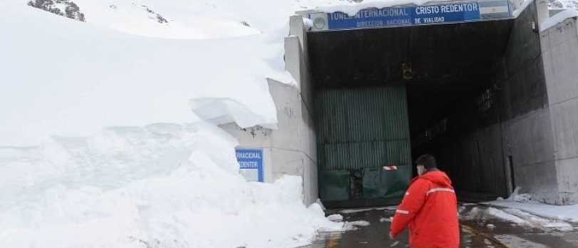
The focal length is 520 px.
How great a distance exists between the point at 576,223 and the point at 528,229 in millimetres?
1854

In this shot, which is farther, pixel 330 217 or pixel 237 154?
pixel 330 217

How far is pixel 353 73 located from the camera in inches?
951

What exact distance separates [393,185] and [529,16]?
9700 millimetres

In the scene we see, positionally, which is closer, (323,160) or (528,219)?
(528,219)

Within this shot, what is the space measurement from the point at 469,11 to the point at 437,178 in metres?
17.2

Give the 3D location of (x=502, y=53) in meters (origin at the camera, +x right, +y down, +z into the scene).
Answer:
(9.22, -3.05, 22.36)

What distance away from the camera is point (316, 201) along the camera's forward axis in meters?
21.0

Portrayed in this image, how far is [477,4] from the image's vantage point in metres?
20.2

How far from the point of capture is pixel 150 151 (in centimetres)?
1018

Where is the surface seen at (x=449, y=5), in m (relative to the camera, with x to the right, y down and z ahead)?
(6.22, -4.60, 20.15)

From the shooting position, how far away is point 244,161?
43.2ft

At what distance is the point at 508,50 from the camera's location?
21771 mm

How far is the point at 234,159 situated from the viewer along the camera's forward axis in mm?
12349

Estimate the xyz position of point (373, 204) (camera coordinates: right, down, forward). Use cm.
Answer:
(390, 375, 2406)

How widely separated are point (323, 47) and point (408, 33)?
3.55 m

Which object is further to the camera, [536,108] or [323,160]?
[323,160]

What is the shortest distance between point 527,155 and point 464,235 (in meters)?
10.9

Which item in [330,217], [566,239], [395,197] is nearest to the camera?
[566,239]

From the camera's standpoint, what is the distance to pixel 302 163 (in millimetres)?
16470

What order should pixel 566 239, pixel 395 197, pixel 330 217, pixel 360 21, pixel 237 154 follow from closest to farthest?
1. pixel 566 239
2. pixel 237 154
3. pixel 330 217
4. pixel 360 21
5. pixel 395 197

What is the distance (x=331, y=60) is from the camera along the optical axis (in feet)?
75.5

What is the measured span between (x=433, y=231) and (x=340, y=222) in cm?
1135
